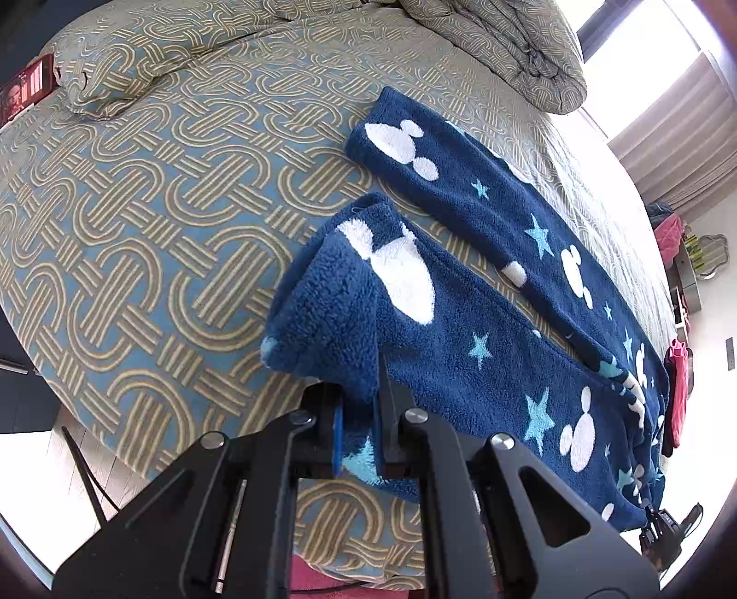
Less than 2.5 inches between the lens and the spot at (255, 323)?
No
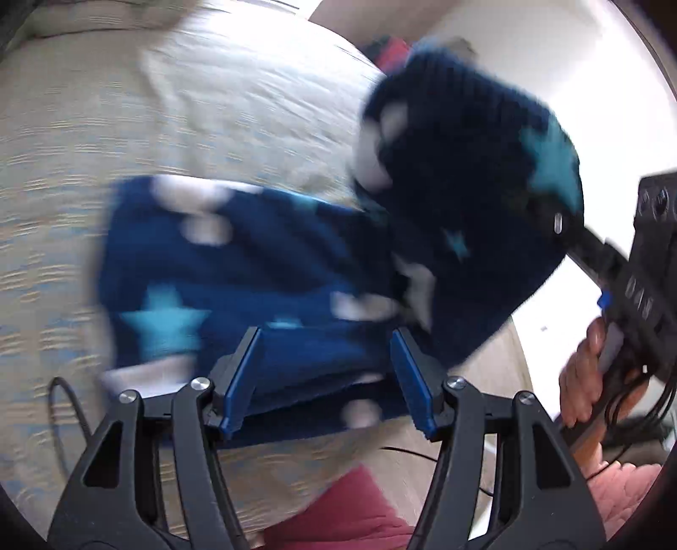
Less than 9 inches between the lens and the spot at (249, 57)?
No
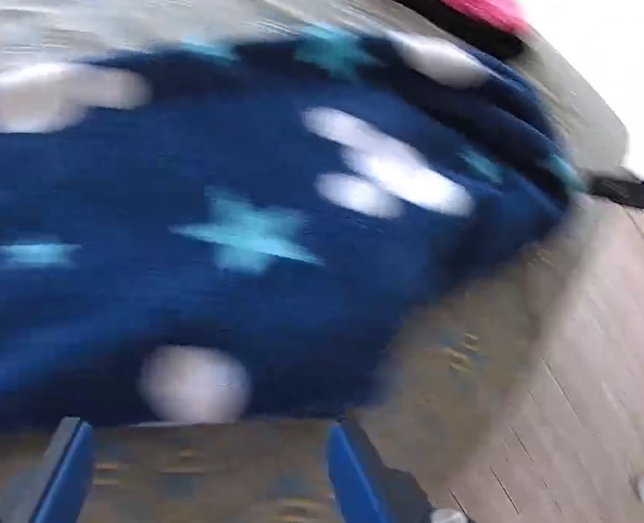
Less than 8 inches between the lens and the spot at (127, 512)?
Yes
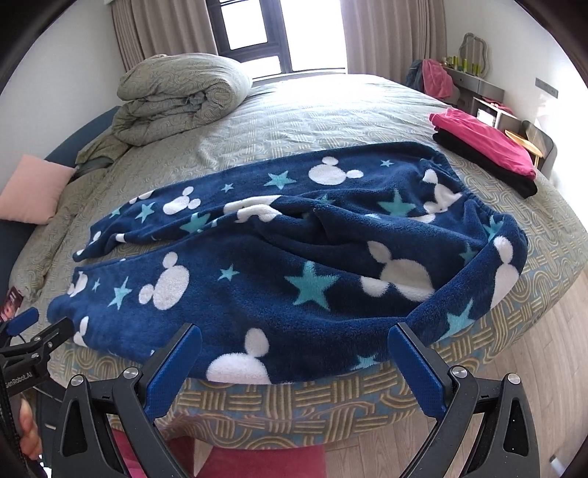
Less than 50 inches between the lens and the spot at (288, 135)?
Yes
